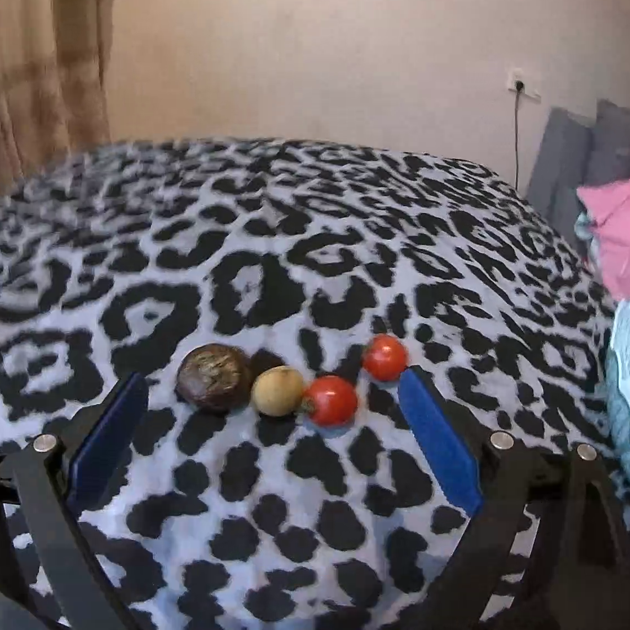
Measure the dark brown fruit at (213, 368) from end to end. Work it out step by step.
True size ≈ 3.7 cm
Edges: (213, 343), (213, 411)
Size in pixels = 411 - 343 = 68 px
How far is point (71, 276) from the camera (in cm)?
23.4
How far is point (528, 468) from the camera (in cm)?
5.1
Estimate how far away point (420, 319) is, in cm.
22.6
